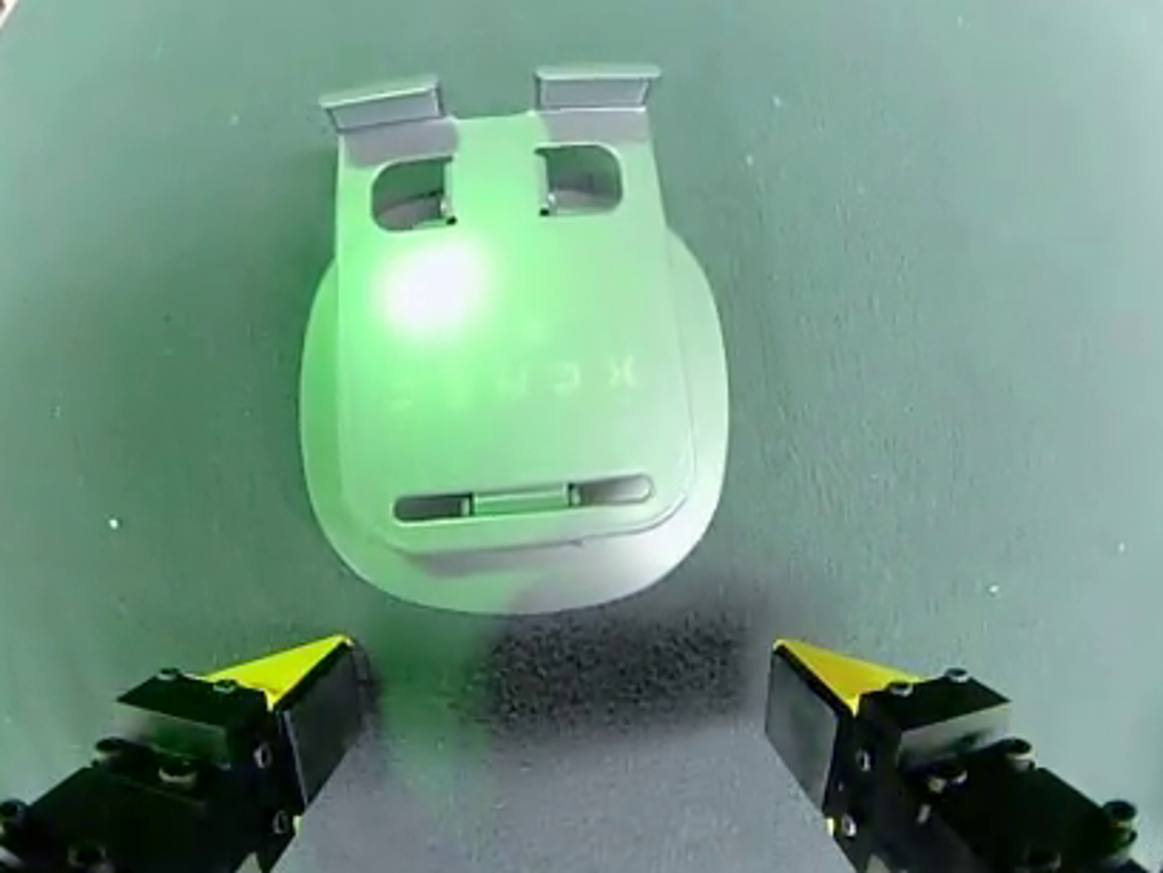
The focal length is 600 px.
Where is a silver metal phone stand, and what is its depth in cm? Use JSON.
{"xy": [507, 376], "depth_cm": 9.5}
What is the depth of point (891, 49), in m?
0.124
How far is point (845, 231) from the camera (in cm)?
12.0
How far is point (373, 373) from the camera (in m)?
0.095
